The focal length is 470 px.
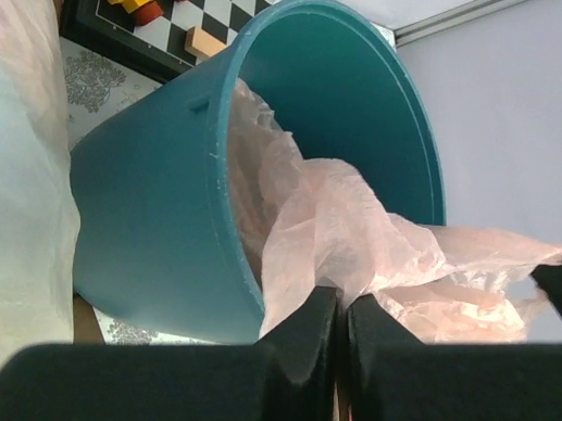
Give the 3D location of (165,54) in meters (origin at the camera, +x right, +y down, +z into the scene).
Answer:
(-0.115, -0.159, 0.497)

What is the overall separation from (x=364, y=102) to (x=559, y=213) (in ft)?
2.063

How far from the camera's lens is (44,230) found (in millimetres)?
195

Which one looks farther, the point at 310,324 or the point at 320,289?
the point at 320,289

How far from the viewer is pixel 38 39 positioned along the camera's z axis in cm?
22.0

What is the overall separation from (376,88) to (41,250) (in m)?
0.278

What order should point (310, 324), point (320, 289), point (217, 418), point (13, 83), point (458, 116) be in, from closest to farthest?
point (217, 418)
point (310, 324)
point (320, 289)
point (13, 83)
point (458, 116)

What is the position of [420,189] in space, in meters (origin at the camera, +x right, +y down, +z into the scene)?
(0.124, -0.019, 0.404)

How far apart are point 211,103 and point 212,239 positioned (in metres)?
0.067

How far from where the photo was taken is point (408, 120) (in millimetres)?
390

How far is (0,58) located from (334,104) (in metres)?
0.269

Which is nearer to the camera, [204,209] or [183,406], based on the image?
[183,406]

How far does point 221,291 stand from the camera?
0.844ft

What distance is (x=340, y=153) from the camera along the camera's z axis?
0.436 m

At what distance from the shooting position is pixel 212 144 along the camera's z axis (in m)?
0.227

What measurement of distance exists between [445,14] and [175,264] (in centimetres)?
84.8

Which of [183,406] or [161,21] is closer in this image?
[183,406]

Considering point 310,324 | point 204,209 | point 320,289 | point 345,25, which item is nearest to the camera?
point 310,324

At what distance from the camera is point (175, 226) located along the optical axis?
267mm

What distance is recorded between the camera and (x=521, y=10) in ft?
2.683

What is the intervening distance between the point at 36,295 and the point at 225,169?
0.310ft

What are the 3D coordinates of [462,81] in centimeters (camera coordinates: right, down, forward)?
(37.1, -26.4, 91.3)

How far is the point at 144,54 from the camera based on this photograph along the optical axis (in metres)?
0.482
